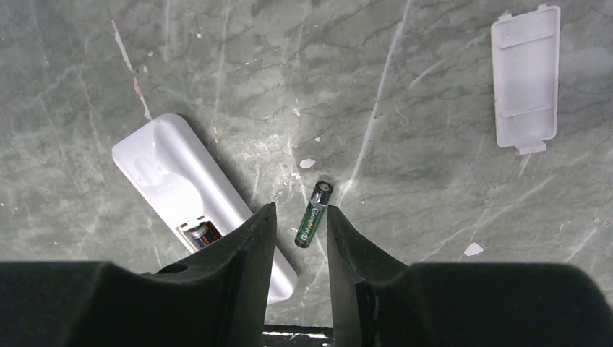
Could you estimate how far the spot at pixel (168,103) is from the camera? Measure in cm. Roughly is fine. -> Depth: 17 centimeters.
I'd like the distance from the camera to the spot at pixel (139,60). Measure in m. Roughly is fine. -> Estimated at 0.16 meters.
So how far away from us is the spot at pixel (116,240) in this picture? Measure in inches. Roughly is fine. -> Roughly 9 inches.
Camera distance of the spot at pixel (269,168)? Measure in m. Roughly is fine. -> It's roughly 0.18 meters from the lens.
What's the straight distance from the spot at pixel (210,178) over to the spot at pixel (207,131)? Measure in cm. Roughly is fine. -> The distance is about 3 centimeters.
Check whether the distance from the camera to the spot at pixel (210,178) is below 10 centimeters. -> No.
